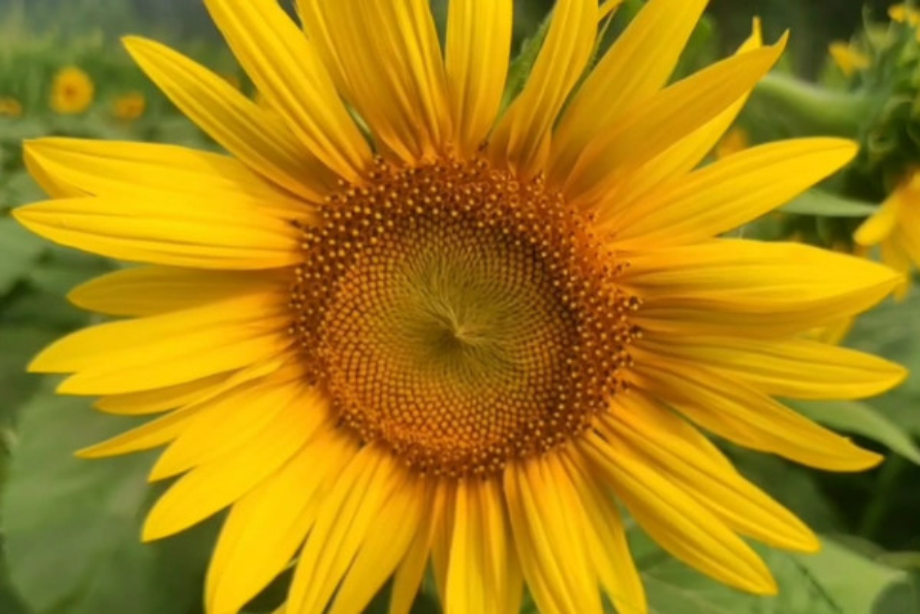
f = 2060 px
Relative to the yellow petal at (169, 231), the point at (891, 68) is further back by 91 mm.
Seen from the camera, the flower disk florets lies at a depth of 533 mm.
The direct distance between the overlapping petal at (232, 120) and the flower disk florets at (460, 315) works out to 82 mm.
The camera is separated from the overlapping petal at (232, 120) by 494 mm.
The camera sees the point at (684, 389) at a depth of 511 mm.
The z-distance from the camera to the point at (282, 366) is 537 mm.
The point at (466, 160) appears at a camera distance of 513 mm.
